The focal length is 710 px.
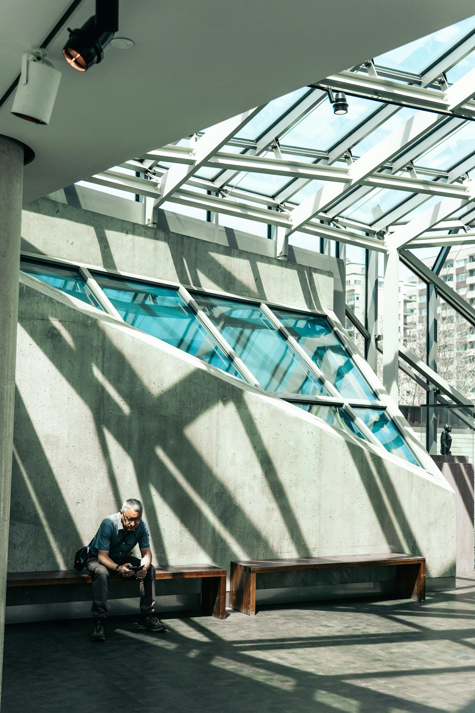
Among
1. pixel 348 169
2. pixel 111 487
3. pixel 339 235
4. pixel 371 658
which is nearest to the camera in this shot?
pixel 371 658

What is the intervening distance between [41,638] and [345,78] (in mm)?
7054

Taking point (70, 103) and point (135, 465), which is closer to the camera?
point (70, 103)

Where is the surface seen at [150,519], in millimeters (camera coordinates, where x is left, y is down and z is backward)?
(931, 1746, -7637)

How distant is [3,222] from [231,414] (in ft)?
14.9

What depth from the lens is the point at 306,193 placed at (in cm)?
1242

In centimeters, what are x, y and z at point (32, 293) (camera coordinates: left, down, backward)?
(207, -63, -716)

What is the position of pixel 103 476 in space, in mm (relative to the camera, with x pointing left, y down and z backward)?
(1395, 1252, -7395)

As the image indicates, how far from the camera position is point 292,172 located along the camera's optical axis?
399 inches

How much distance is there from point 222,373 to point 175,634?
2.98m

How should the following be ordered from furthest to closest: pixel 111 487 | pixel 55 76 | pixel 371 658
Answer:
pixel 111 487
pixel 371 658
pixel 55 76

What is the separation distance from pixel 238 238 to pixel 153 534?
5.79 meters

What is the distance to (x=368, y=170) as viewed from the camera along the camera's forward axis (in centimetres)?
1057

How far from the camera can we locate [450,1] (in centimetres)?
296

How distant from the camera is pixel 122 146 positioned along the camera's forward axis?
14.5 feet

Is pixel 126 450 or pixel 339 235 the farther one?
pixel 339 235

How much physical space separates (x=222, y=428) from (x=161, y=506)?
1.12 m

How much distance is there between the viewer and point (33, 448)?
7.03 meters

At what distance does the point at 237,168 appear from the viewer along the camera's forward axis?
9859mm

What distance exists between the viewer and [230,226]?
1211 centimetres

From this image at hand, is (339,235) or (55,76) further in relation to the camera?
(339,235)

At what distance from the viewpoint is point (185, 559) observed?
777 cm

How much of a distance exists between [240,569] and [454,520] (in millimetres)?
3619
